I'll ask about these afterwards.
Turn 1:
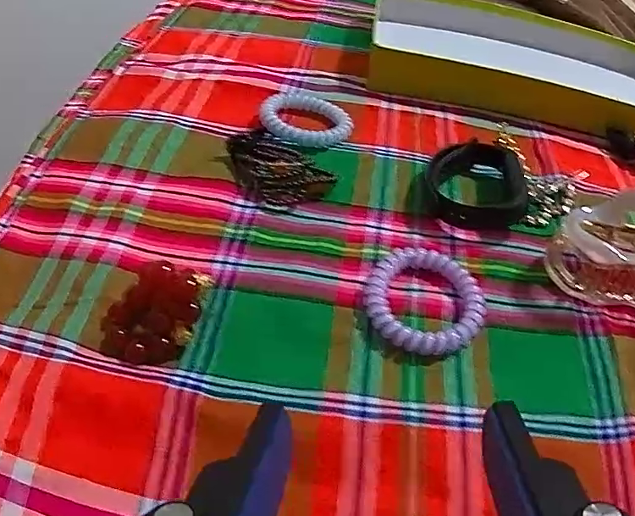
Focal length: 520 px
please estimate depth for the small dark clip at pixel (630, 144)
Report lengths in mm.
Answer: 303 mm
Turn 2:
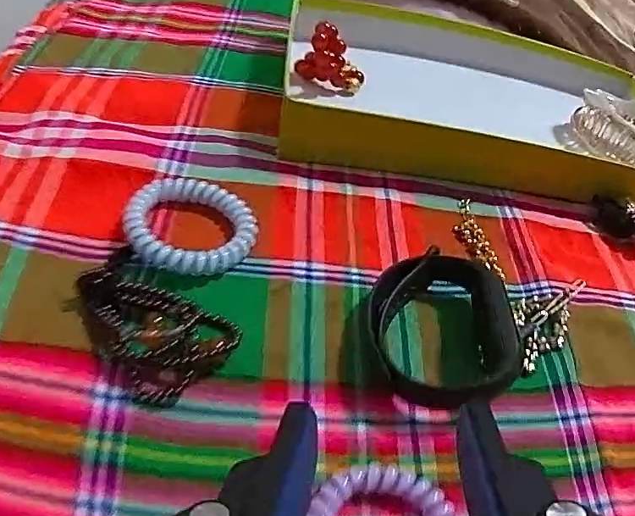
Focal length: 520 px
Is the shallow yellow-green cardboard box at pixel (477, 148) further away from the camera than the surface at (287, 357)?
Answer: Yep
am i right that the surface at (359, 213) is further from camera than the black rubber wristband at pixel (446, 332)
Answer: Yep
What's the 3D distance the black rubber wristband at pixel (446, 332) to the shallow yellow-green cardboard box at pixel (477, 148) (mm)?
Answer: 97 mm
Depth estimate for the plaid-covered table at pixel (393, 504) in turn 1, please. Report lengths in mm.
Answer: 155 mm
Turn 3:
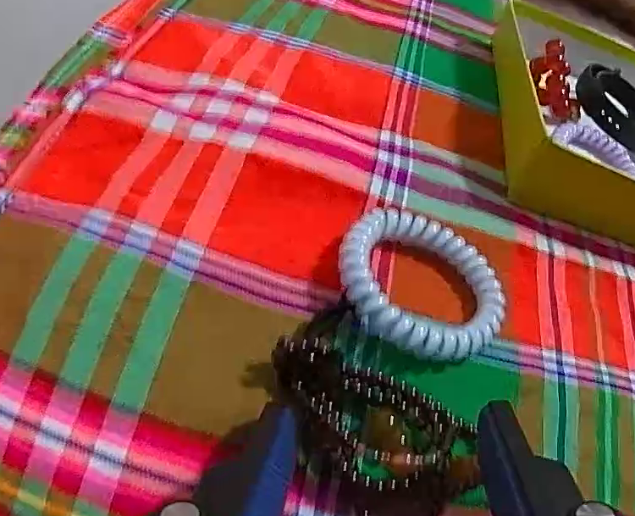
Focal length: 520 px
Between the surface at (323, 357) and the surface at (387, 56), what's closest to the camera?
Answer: The surface at (323, 357)
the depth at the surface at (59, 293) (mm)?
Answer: 133 mm
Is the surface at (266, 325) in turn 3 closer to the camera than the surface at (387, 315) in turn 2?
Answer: Yep
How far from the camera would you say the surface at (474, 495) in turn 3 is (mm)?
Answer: 121 mm
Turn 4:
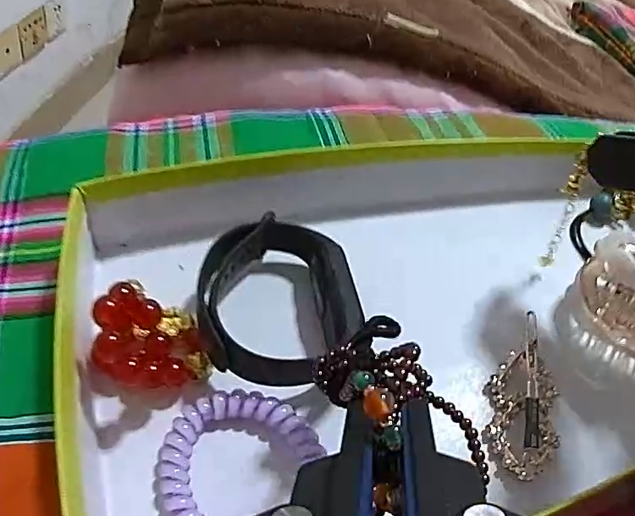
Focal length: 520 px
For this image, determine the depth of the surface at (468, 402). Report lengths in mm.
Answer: 167 mm
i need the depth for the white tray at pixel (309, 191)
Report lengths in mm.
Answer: 212 mm
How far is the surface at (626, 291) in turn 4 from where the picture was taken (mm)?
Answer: 170 mm
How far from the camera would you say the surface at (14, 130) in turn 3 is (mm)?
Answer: 171 mm
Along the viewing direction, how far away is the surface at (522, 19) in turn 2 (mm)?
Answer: 461 mm
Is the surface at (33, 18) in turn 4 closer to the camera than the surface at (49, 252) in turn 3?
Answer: Nope
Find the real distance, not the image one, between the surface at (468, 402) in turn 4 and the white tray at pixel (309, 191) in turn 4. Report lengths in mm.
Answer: 104 mm
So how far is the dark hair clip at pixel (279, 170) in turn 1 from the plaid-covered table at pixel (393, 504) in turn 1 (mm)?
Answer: 163 mm
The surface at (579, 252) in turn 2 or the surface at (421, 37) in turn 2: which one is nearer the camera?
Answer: The surface at (579, 252) in turn 2
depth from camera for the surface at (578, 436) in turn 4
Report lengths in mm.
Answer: 159 mm
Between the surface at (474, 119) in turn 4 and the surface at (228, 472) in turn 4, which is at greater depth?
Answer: The surface at (474, 119) in turn 4
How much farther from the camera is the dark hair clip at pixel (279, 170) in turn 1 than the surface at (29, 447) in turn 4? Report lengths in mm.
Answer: 109 mm
